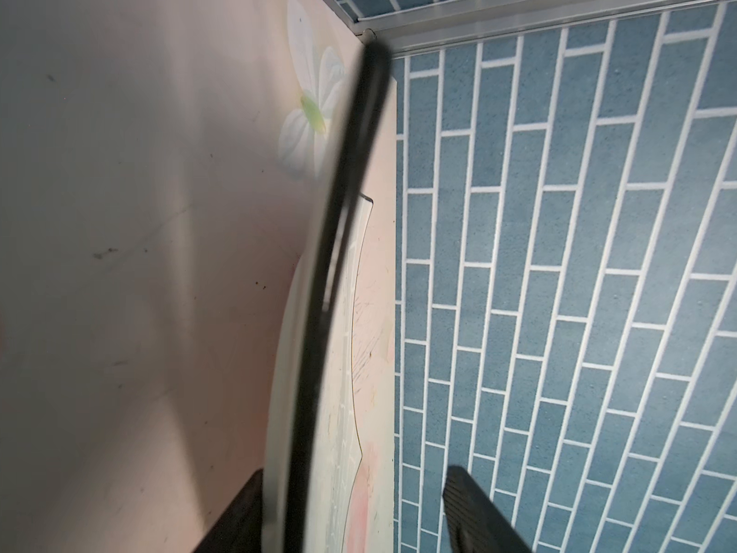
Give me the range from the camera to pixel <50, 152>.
2.9in
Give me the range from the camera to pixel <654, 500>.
17.5in
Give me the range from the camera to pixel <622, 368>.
16.2in
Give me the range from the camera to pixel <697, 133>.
13.3in
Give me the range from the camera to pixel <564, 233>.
15.5in
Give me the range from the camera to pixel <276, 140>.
6.3in
